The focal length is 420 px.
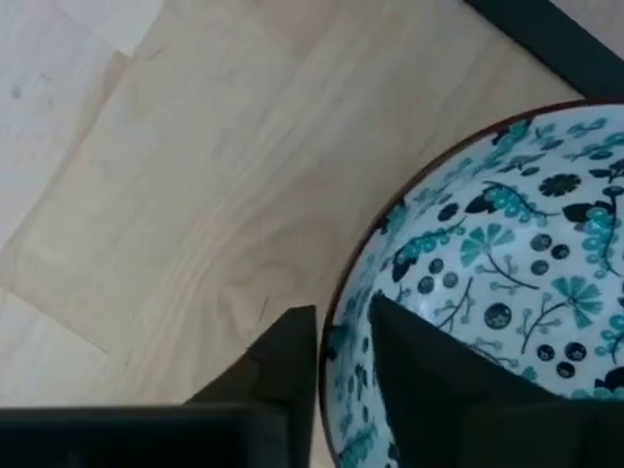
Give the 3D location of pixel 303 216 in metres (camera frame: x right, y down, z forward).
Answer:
(-0.003, -0.006, 0.140)

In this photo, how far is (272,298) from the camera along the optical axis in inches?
5.66

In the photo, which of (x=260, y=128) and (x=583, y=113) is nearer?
(x=583, y=113)

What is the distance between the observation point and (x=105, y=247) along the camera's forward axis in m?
0.139

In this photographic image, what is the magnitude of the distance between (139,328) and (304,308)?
7.6 centimetres

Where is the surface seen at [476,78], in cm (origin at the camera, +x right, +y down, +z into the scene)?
(5.2, -4.9, 13.4)

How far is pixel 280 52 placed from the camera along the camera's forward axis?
131 millimetres

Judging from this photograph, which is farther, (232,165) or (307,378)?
(232,165)

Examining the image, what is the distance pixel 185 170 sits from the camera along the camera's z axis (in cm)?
13.6

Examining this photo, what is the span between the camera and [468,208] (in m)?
0.116

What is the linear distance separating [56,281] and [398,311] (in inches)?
4.57

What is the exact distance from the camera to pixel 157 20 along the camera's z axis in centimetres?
12.8

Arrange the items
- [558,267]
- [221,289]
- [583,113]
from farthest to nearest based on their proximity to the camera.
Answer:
[221,289] → [558,267] → [583,113]

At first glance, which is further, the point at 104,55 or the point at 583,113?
the point at 104,55

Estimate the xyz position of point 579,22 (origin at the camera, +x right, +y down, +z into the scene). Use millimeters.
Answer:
(83, -65, 132)

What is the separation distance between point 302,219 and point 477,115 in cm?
6.5

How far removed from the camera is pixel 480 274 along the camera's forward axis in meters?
0.123

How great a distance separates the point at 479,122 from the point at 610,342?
0.076 meters

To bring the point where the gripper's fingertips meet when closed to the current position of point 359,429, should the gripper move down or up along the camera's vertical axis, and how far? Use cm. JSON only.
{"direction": "down", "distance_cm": 2.7}

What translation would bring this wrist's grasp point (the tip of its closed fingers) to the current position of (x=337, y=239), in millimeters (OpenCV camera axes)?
(1, -18, 32)

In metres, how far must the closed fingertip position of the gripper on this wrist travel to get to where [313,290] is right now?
0.035

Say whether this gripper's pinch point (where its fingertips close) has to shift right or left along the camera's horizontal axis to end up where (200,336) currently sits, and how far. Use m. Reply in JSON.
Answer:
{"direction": "left", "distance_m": 0.046}

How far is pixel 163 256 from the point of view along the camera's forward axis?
14.0cm

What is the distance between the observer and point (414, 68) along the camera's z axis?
0.437 ft

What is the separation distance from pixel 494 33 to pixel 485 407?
120 mm

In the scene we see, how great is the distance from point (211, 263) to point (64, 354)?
2.47 inches

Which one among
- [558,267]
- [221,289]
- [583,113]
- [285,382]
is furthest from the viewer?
[221,289]
